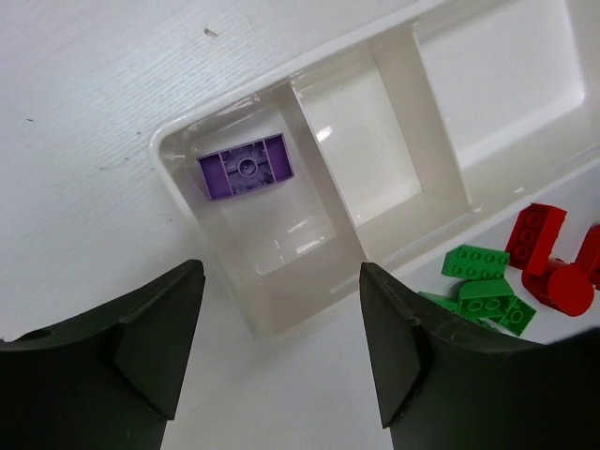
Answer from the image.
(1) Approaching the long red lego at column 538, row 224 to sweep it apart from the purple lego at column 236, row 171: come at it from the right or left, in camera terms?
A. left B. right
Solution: A.
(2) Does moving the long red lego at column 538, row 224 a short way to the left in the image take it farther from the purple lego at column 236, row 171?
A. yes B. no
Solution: B.
